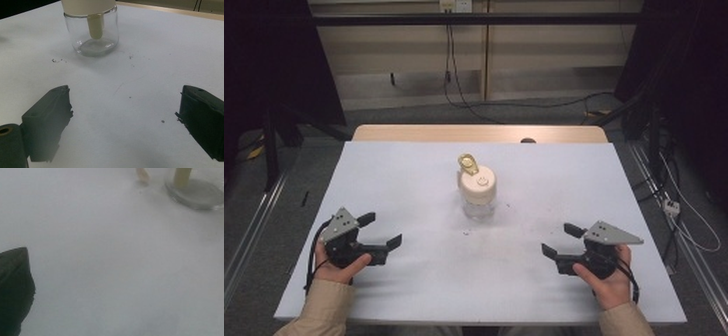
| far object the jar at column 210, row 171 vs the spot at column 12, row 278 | The jar at column 210, row 171. |
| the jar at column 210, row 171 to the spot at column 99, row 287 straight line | 0.15 meters. |
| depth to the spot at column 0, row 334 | 0.07 meters. |
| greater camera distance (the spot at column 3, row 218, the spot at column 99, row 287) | The spot at column 3, row 218. |
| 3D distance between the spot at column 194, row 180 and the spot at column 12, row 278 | 0.22 meters. |
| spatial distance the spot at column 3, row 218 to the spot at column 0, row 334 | 0.18 meters. |
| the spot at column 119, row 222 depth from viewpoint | 0.24 meters. |
